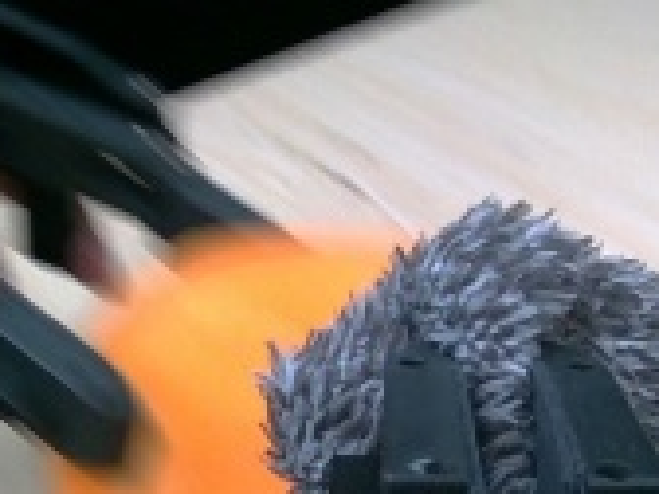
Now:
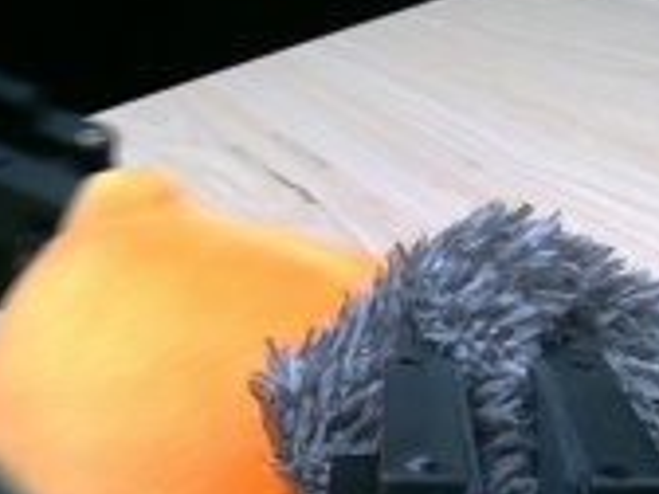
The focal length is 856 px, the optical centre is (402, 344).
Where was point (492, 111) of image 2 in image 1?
[534, 99]
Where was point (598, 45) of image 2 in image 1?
[641, 28]
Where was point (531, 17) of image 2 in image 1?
[574, 2]
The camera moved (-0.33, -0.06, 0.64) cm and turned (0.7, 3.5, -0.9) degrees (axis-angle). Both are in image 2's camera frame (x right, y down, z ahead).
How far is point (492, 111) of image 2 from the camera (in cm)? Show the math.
In image 1: (534, 99)
Lens distortion: small
Corrected for the turn = (534, 99) rotated by (-0.7, -3.5, 0.9) degrees = (484, 114)
Disparity in x = 484 - 492 = -8 px, too small to triangulate
Depth by eye ≈ 48.7 cm
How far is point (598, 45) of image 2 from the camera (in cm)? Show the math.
In image 1: (641, 28)
Lens distortion: small
Corrected for the turn = (641, 28) rotated by (-0.7, -3.5, 0.9) degrees = (589, 48)
Disparity in x = 589 - 598 = -9 px, too small to triangulate
Depth by eye ≈ 55.2 cm
